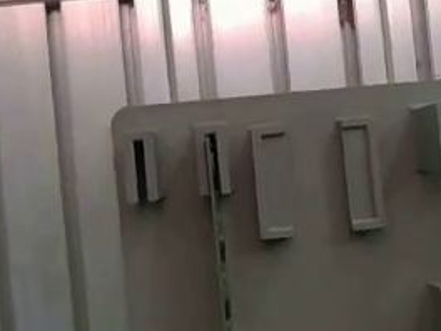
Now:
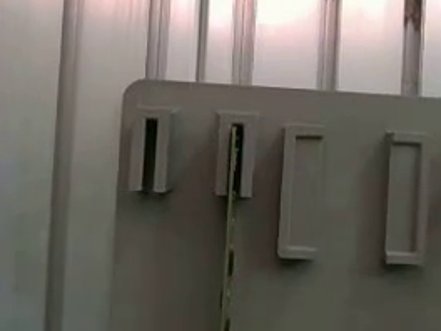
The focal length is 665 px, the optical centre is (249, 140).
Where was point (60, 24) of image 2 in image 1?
[49, 71]
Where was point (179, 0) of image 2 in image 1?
[146, 35]
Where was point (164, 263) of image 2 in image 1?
[167, 259]
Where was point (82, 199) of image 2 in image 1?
[90, 216]
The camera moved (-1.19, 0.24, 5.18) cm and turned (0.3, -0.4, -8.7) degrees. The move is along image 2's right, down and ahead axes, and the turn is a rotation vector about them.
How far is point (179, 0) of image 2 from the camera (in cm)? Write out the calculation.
Same point in image 1: (146, 35)
Lens distortion: small
Corrected for the turn = (146, 35) rotated by (-0.3, 0.4, 8.7) degrees = (168, 25)
Disparity in y = 25 - 0 = 25 px
Pixels from centre = 25 - 140 = -115 px
Depth = (focal length × move down - pixels from centre × move ahead) / disparity = (665 × 0.24 - (-115) × 5.18) / 25 = (159.6 - (-595.7)) / 25 = 755.3 / 25 = 30.2 cm
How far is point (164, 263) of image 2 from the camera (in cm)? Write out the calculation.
Same point in image 1: (167, 259)
Lens distortion: small
Corrected for the turn = (167, 259) rotated by (-0.3, 0.4, 8.7) degrees = (154, 249)
Disparity in y = 249 - 263 = -14 px
Pixels from centre = 249 - 140 = 109 px
Depth = (focal length × move down - pixels from centre × move ahead) / disparity = (665 × 0.24 - 109 × 5.18) / (-14) = (159.6 - 564.62) / (-14) = -405.02 / (-14) = 28.9 cm
